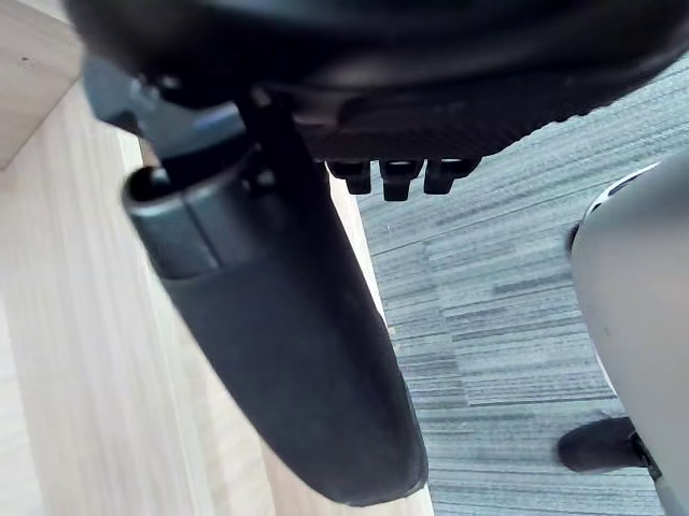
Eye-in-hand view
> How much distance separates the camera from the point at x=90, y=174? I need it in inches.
Roughly 11.8 inches.
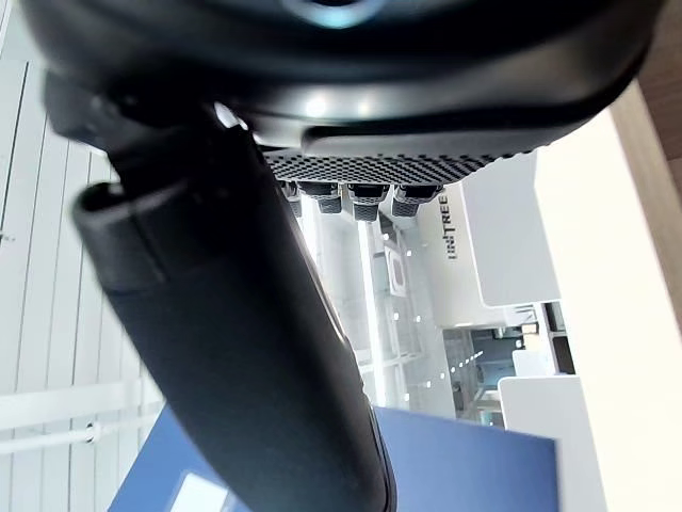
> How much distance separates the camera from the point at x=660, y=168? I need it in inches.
Roughly 6.2 inches.
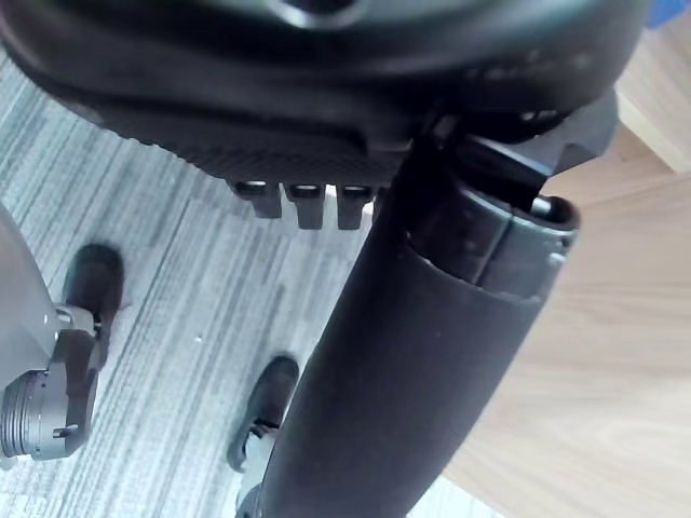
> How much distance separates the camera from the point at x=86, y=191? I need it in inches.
Roughly 19.4 inches.
